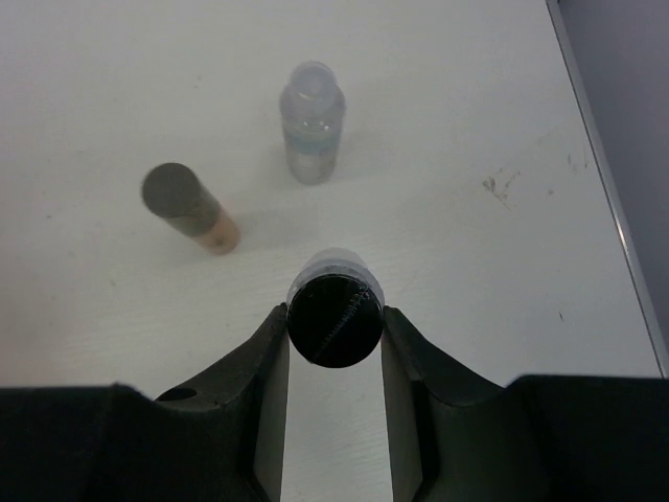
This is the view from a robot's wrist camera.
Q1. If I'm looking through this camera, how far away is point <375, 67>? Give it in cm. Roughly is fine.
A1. I'd estimate 36 cm.

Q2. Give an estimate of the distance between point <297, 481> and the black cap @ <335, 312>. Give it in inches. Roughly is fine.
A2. ~9 in

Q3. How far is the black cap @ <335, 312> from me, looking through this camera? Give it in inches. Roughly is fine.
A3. It's 5 in away.

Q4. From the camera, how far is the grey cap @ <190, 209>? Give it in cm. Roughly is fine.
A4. The grey cap @ <190, 209> sits about 22 cm away.

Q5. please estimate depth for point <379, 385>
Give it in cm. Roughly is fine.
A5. Maybe 31 cm.

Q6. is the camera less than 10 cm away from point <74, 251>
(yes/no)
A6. no

